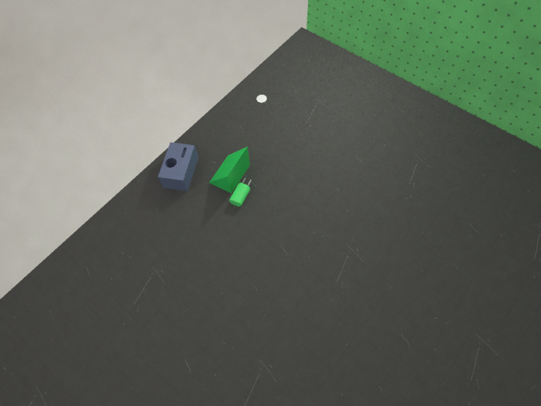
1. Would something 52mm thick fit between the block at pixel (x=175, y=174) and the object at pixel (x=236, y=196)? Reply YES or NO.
YES.
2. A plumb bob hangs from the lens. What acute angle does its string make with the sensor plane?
About 62 degrees.
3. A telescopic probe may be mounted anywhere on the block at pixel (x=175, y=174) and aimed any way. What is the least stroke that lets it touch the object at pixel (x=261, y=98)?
About 204mm.
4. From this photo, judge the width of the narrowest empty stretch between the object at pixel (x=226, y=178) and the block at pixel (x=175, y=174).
About 39mm.
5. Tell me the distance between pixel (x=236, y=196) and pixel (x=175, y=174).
About 132mm.
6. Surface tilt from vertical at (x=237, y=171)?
About 0 degrees.
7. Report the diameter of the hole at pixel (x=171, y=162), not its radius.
About 24mm.
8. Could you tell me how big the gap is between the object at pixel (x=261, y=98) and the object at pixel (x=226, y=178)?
About 166mm.
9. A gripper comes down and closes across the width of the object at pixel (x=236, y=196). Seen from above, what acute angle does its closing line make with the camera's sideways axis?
About 27 degrees.
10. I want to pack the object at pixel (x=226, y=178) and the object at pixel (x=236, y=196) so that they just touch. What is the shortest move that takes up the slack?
About 6mm.
